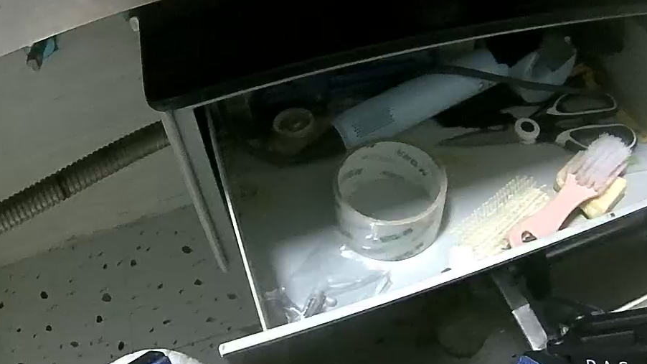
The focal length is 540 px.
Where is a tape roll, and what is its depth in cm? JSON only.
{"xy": [391, 203], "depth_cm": 38.4}
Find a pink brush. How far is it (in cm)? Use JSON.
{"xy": [575, 189], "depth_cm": 40.2}
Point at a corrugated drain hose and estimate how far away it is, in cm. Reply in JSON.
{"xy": [10, 211], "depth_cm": 55.0}
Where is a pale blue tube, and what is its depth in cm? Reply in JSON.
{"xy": [404, 104], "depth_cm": 41.8}
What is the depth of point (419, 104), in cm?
42.0
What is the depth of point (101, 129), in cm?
75.9
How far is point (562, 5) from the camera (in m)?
0.349
